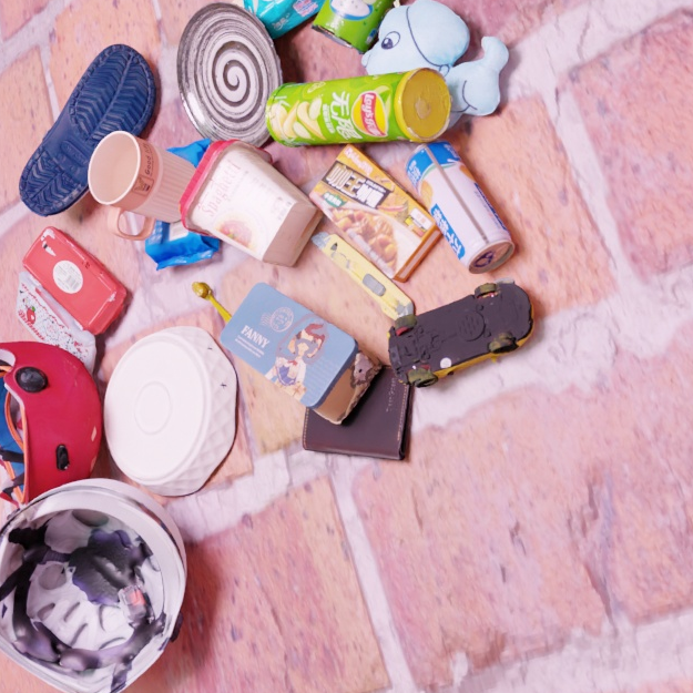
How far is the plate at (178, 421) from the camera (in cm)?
122.1
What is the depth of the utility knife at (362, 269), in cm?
108.2
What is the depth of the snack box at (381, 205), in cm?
107.3
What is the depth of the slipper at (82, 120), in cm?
136.0
